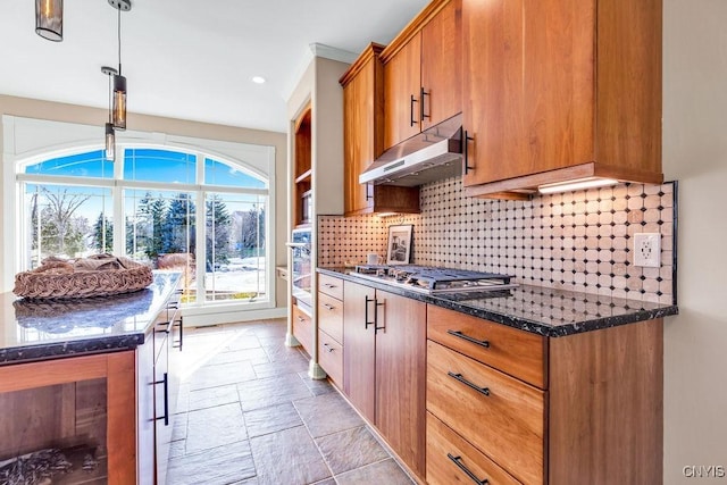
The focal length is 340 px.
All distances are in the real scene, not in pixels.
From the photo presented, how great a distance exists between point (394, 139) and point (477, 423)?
5.73 ft

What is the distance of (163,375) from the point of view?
1.35m

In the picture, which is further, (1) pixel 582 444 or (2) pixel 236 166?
(2) pixel 236 166

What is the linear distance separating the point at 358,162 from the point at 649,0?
1.80 meters

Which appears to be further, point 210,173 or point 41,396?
point 210,173

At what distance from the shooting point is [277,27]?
2502mm

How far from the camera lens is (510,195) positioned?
159cm

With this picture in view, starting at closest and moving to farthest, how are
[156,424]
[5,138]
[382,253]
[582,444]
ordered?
[582,444], [156,424], [382,253], [5,138]

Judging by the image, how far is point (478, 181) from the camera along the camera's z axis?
1.47m

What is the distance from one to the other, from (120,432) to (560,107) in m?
1.62

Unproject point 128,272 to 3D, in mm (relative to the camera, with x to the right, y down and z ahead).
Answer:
(-1000, 126, 1442)

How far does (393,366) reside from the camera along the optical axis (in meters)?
1.68

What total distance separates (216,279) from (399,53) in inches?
147

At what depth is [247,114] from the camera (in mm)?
4203

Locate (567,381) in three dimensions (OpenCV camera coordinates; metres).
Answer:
(0.57, 0.39, 0.94)

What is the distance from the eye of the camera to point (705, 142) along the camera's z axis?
108 cm

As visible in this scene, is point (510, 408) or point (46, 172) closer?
point (510, 408)

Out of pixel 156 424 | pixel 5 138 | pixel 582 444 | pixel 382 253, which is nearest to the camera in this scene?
pixel 582 444

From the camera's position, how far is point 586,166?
3.50 feet

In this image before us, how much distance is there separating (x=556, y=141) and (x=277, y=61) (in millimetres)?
2637

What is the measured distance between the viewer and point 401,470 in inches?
66.2

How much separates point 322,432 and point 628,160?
201cm

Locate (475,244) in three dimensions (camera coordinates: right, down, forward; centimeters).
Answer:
(67, 1, 203)
